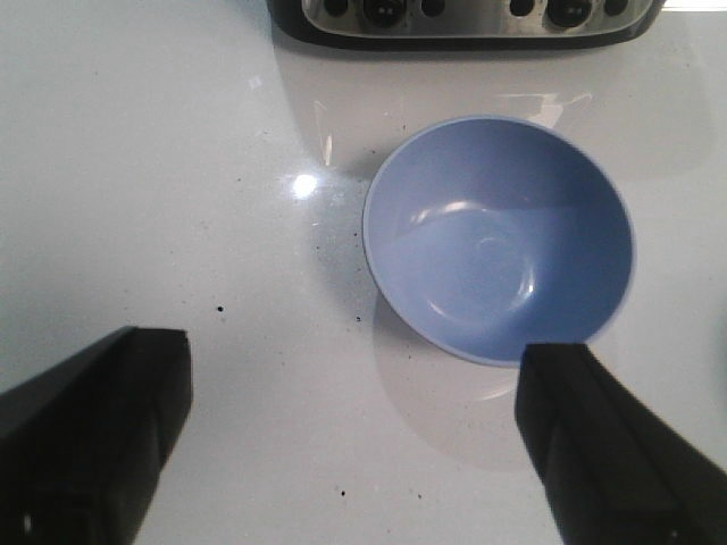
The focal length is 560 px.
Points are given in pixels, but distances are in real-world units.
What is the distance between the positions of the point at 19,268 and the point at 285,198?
0.155 metres

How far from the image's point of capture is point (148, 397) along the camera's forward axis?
0.292 ft

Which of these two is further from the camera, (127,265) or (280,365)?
(127,265)

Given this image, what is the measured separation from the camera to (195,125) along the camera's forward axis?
1.186ft

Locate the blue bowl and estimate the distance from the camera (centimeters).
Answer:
[500,239], 32.8 centimeters

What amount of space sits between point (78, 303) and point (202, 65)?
17.6 cm

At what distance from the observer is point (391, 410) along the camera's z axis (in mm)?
294

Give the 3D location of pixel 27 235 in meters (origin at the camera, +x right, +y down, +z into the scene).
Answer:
(-0.196, -0.008, 0.329)

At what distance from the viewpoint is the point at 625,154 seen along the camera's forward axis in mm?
359

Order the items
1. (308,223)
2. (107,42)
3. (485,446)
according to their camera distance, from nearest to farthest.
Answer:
1. (485,446)
2. (308,223)
3. (107,42)

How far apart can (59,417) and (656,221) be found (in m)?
0.344

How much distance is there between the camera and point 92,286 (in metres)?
0.318

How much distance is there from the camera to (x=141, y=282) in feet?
1.047

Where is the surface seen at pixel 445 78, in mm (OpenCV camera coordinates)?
(55, -116, 381)

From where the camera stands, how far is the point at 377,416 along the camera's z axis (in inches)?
11.53

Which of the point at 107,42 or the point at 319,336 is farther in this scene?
the point at 107,42

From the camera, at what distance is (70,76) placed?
374 millimetres

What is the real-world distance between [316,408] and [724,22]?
391mm
